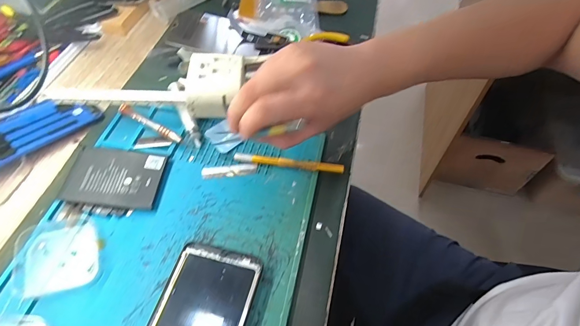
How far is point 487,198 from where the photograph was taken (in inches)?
45.79

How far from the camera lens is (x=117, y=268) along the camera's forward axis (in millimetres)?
300

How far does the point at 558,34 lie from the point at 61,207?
19.33 inches

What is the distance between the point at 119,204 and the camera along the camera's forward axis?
0.329 metres

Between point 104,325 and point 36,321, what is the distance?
0.052m

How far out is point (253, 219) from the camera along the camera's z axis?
32.6cm

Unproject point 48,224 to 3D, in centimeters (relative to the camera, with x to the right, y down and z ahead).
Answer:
(-22.4, 5.7, 31.5)

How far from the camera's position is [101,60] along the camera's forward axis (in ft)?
1.535

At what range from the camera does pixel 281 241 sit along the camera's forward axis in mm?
313

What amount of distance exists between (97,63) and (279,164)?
1.007ft

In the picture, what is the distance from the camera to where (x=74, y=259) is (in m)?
0.301

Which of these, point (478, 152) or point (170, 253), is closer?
point (170, 253)

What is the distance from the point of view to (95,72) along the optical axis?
45.6 cm

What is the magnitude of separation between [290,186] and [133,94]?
200mm

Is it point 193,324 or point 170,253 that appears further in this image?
point 170,253

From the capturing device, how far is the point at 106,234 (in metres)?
0.318

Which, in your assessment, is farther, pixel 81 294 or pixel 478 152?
pixel 478 152

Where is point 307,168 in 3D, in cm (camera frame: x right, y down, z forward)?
(1.8, 0.6, 35.3)

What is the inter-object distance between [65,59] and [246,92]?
1.159ft

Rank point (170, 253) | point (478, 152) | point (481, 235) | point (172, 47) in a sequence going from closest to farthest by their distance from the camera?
point (170, 253)
point (172, 47)
point (478, 152)
point (481, 235)

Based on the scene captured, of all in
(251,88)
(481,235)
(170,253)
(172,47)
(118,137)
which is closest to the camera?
(251,88)

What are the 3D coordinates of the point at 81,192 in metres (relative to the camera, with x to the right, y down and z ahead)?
(-0.203, 0.029, 0.330)

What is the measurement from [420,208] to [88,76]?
1.104m
